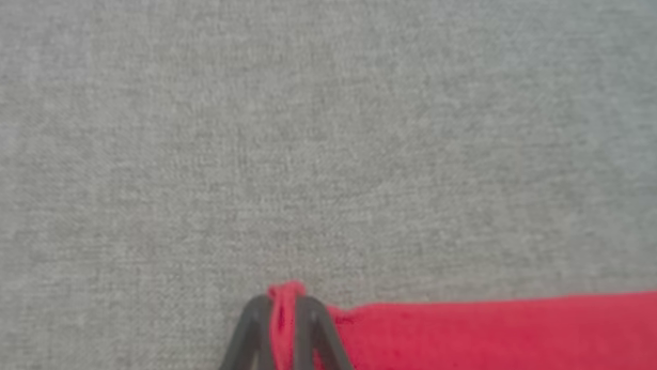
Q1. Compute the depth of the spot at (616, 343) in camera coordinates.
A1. ~8.9 cm

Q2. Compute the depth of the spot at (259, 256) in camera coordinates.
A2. ~9.9 cm

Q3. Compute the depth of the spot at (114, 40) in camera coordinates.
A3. ~13.2 cm

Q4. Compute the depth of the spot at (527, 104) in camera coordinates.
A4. ~12.4 cm

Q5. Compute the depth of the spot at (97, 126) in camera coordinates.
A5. ~11.6 cm

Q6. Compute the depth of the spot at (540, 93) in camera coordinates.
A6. ~12.6 cm

